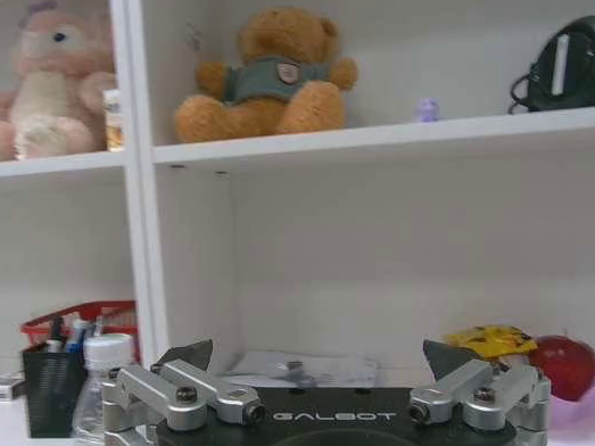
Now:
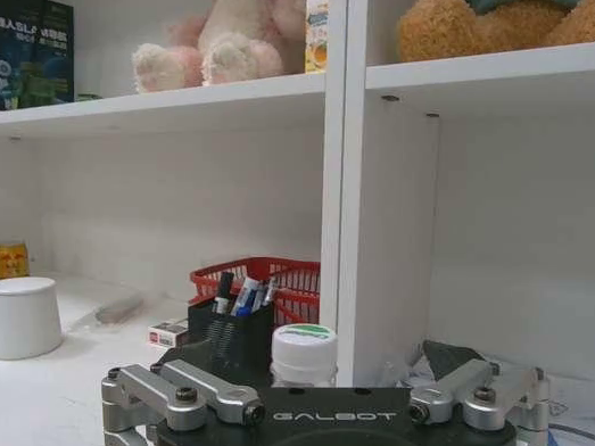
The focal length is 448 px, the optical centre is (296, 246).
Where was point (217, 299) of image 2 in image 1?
[49, 342]
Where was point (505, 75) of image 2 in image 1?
[244, 154]
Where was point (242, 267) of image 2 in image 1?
[74, 313]
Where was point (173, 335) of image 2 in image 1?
[7, 387]
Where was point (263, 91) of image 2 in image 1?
[73, 165]
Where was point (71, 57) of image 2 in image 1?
out of view
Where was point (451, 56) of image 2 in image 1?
[212, 139]
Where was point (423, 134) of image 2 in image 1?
[215, 188]
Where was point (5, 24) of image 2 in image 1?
out of view
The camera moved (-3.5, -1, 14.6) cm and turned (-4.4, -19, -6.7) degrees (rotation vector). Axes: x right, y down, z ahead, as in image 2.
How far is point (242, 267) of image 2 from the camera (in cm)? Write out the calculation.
Same point in image 1: (74, 313)
Lens distortion: small
Without the rotation = (74, 313) rotated by (4.4, 19, 6.7) degrees = (235, 258)
Disparity in y = 258 - 267 = -9 px, too small to triangulate
Depth by eye ≈ 71.8 cm
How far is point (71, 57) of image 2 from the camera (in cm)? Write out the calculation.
Same point in image 1: out of view, so can't triangulate
Depth by eye ≈ 97.5 cm
